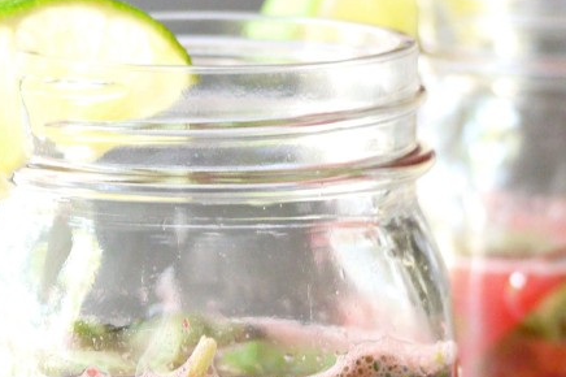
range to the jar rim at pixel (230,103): 439 mm
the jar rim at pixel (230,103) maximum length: 60 mm
